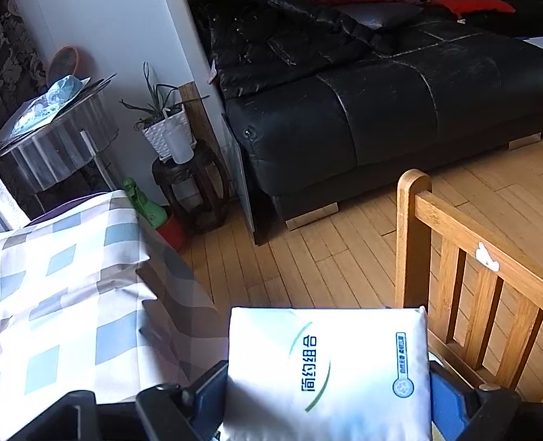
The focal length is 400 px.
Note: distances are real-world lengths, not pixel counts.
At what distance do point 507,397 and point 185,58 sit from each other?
3.908 feet

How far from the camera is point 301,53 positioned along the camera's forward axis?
1.079 meters

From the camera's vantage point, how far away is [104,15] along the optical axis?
3.229 ft

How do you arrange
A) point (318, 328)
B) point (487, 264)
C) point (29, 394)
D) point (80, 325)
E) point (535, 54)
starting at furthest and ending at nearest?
1. point (535, 54)
2. point (80, 325)
3. point (29, 394)
4. point (487, 264)
5. point (318, 328)

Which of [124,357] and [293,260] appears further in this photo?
[293,260]

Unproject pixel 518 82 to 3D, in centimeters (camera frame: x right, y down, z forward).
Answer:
(68.3, -42.3, 95.3)

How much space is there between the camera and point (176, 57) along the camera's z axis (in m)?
1.095

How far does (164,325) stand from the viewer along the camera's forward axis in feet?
1.559

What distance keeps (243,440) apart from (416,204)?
0.291m

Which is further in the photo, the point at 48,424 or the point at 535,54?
the point at 535,54

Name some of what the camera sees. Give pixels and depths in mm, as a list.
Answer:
- wooden chair (492, 291): 288 mm
- white tissue pack (327, 378): 111 mm

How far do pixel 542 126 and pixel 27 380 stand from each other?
146.4cm

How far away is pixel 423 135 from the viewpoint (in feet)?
3.254

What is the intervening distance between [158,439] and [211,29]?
1.156m

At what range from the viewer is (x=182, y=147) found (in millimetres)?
1092

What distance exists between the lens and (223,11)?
3.530 ft

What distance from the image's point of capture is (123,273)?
20.47 inches

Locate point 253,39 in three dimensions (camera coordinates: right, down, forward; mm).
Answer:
(-65, -522, 1083)
